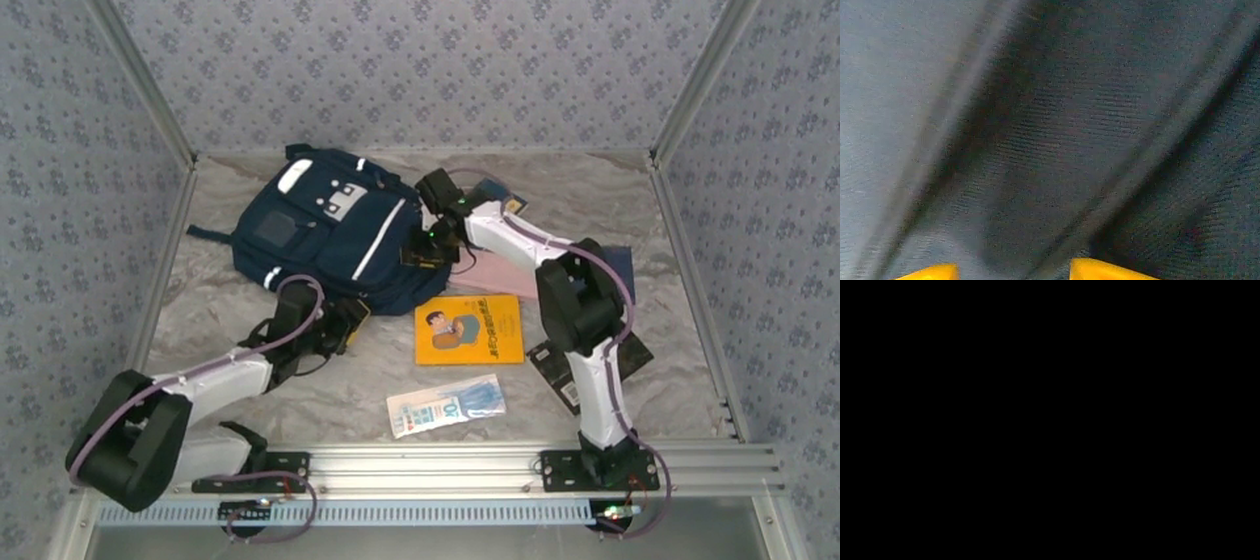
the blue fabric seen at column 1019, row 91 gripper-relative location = right: 0 centimeters, up: 4 centimeters, forward: 2 centimeters
